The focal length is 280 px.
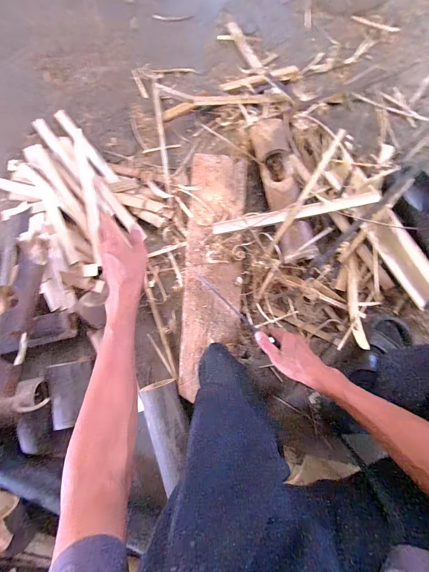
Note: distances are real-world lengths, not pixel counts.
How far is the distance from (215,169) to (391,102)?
422 mm

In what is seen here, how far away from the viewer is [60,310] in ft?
2.056

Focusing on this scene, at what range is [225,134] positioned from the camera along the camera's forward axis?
0.658m

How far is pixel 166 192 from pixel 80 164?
21.9cm

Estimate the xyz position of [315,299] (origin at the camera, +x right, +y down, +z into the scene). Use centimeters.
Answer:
(21.4, 2.8, 60.3)

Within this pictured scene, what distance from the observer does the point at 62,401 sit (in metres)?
0.581

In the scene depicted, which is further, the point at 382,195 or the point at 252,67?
the point at 252,67

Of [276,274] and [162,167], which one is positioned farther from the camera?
[162,167]

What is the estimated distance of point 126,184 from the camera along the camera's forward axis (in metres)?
0.665

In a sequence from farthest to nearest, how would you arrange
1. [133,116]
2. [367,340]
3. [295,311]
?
1. [133,116]
2. [295,311]
3. [367,340]

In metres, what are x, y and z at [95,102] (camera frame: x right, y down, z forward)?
(-0.297, -0.458, 0.708)

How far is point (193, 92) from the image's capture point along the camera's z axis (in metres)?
0.668

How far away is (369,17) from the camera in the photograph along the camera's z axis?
651 millimetres

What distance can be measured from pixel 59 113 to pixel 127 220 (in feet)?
1.108

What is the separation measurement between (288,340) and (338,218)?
27.4 centimetres

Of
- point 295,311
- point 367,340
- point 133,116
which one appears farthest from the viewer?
point 133,116

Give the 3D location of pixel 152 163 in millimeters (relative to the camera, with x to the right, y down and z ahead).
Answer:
(-145, -288, 670)

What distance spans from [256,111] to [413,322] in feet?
1.878

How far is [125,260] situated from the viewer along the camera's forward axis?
42.1 cm

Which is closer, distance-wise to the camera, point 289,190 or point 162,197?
point 289,190

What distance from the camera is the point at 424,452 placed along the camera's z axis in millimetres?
331

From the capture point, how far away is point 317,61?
654 millimetres

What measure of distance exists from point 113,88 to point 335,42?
53.7 centimetres
